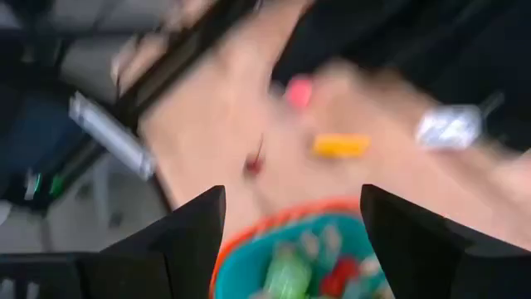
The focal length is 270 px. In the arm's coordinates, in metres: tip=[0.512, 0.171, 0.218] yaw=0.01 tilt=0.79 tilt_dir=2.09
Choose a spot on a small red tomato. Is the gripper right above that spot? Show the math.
Small red tomato: at (333, 285)
Going straight down, the gripper lands at: (352, 215)
Error right in the image ~ -0.039 m
Error up in the image ~ -0.066 m
Image right, in the arm's axes = (cos(yaw), sin(yaw)) = (cos(0.01), sin(0.01)) = (1.000, 0.010)
Image up, in the arm's axes = (-sin(yaw), cos(yaw)) = (-0.010, 1.000)
Move = error right * image right + error up * image up = -0.039 * (1.000, 0.010) + (-0.066) * (-0.010, 1.000) = (-0.038, -0.066) m
Goal = tip + move = (0.512, 0.171) + (-0.038, -0.066) = (0.474, 0.105) m
Length of the move = sqrt((-0.038)**2 + (-0.066)**2) = 0.076 m
Lined up (within 0.02 m)? 0.076 >= 0.02, so no
